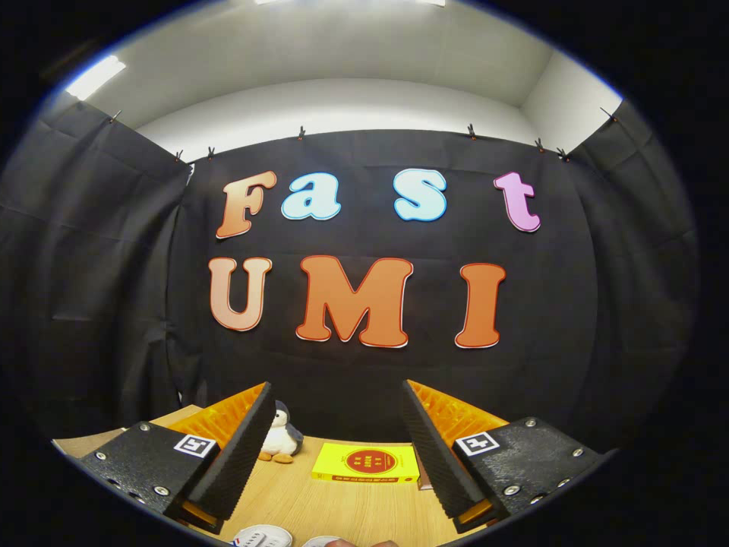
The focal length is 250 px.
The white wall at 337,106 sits 103.3 cm from the camera.
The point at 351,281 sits 80.3 cm from the camera.
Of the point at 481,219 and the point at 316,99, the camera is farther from the point at 316,99.
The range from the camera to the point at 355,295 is 79.0 cm.
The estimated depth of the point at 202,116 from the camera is 117.3 cm.
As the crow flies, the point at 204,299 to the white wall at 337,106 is 127.8 cm.
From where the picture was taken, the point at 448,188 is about 82.9 cm away.
